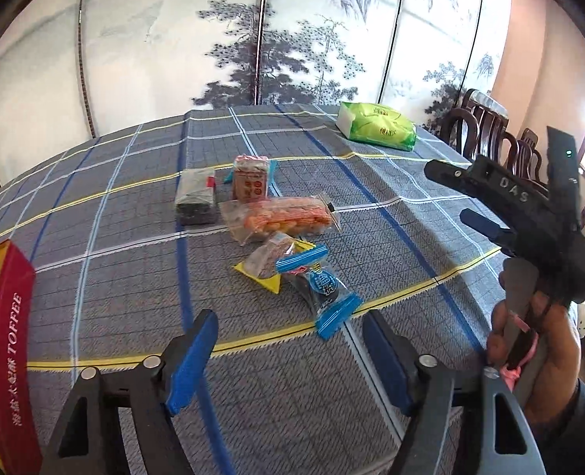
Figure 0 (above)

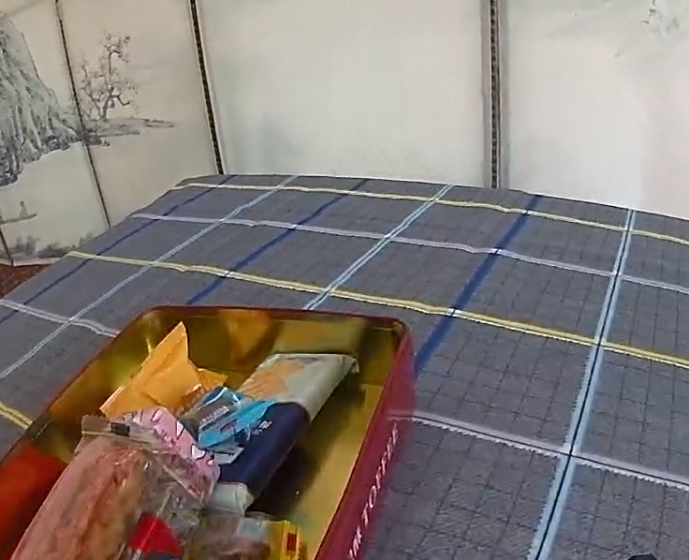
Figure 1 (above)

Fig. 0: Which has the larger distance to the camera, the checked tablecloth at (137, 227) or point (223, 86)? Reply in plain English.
For the checked tablecloth at (137, 227) versus point (223, 86), the deeper object is point (223, 86).

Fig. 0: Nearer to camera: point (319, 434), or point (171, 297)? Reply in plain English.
Comparing point (319, 434) and point (171, 297), the smaller distance from the camera belongs to point (319, 434).

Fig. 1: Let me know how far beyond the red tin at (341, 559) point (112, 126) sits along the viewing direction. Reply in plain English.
Compared with the red tin at (341, 559), point (112, 126) is farther from the lens by 101.2 cm.

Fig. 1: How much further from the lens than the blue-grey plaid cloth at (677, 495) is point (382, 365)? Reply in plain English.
The depth gap between the blue-grey plaid cloth at (677, 495) and the farther point (382, 365) is 9.1 cm.

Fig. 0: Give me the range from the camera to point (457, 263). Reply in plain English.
Point (457, 263) lies at roughly 21.4 cm from the camera.

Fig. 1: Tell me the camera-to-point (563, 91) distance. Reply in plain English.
From the lens, point (563, 91) is about 70.1 cm away.

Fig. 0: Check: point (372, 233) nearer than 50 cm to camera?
yes

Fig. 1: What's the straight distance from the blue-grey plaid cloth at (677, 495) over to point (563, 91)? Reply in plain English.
The direct distance between the blue-grey plaid cloth at (677, 495) and point (563, 91) works out to 60.0 cm.

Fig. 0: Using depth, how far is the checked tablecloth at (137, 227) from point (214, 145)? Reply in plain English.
The estimated distance from point (214, 145) to the checked tablecloth at (137, 227) is 18.7 cm.

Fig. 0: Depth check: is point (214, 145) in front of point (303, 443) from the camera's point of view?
no

